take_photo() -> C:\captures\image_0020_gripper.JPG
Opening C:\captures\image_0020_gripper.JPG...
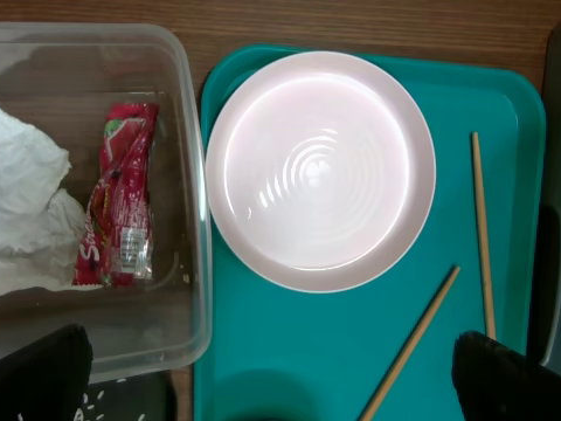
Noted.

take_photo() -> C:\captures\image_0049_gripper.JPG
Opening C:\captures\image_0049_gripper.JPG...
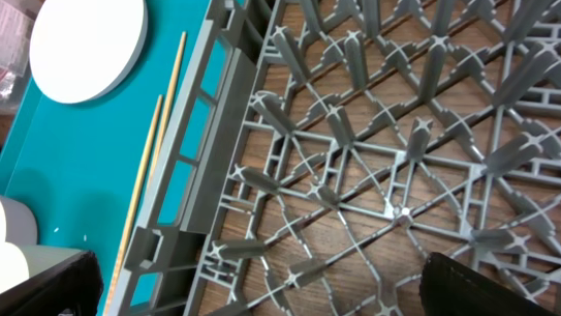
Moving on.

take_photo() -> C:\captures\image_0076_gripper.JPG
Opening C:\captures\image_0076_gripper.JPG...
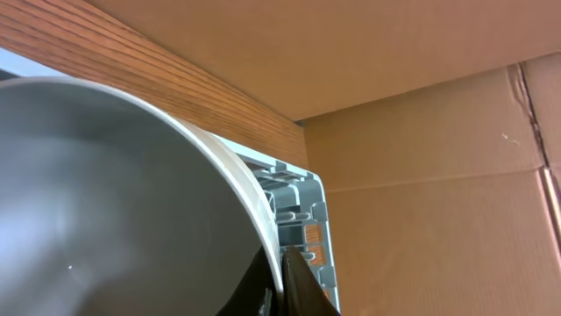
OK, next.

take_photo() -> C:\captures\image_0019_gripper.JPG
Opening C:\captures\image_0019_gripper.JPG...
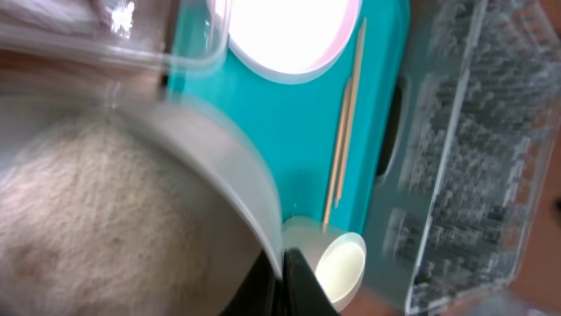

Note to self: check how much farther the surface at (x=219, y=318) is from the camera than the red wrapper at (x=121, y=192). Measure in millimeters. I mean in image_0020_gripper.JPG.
roughly 43 mm
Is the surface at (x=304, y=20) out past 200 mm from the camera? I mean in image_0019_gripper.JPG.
yes
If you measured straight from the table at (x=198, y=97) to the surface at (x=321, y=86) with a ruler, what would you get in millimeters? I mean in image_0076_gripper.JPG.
roughly 220 mm
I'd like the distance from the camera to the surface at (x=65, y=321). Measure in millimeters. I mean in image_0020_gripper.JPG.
roughly 278 mm
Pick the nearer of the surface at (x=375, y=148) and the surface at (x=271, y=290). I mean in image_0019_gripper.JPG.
the surface at (x=271, y=290)
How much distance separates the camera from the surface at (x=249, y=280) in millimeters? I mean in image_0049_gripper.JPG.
roughly 287 mm
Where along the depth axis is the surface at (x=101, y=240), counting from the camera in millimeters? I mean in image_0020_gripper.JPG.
roughly 242 mm
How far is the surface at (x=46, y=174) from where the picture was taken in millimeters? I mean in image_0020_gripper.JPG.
roughly 264 mm
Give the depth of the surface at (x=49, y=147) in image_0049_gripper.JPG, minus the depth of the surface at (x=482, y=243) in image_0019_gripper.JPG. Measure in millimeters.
-235 mm
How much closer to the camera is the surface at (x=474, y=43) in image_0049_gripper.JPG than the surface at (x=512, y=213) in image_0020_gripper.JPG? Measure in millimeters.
81 mm
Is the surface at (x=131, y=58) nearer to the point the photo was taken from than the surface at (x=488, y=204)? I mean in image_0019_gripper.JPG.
yes
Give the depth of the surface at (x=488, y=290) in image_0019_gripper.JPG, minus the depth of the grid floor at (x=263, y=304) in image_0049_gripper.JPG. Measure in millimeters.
316 mm
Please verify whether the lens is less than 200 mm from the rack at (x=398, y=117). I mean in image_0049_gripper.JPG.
no
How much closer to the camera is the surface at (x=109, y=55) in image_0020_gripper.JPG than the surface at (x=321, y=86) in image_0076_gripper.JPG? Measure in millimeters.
270 mm
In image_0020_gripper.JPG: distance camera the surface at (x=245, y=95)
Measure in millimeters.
roughly 286 mm
